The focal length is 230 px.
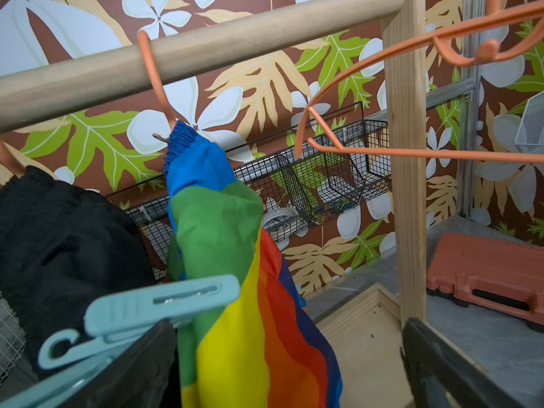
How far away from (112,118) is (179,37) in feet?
1.038

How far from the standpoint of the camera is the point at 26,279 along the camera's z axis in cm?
14.9

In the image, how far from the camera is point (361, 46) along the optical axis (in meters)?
0.503

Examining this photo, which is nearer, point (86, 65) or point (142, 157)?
point (86, 65)

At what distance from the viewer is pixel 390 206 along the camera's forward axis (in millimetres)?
685

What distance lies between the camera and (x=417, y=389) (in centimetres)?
8.3

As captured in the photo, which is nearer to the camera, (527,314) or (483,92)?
(527,314)

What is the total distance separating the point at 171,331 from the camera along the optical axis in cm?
9.6

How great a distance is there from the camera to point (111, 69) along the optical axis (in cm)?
17.3

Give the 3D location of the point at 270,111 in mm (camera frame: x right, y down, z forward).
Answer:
(-1, -184, 496)

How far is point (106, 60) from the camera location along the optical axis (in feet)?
0.566

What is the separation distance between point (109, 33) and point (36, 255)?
1.263 ft

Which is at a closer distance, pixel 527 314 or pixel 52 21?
pixel 52 21

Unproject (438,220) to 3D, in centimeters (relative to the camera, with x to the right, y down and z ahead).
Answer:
(57.8, 5.3, 76.4)

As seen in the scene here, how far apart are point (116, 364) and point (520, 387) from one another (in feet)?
1.937

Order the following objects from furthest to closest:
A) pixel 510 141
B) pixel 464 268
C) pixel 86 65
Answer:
pixel 510 141 > pixel 464 268 > pixel 86 65

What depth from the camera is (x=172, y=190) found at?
184 mm

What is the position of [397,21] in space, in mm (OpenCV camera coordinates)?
(137, -186, 242)

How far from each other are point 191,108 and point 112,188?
206mm

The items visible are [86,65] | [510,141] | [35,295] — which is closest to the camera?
[35,295]

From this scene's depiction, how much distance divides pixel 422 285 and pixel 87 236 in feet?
1.485

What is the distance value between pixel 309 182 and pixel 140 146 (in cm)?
36.7

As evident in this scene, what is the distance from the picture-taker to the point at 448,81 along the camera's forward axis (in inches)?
23.64
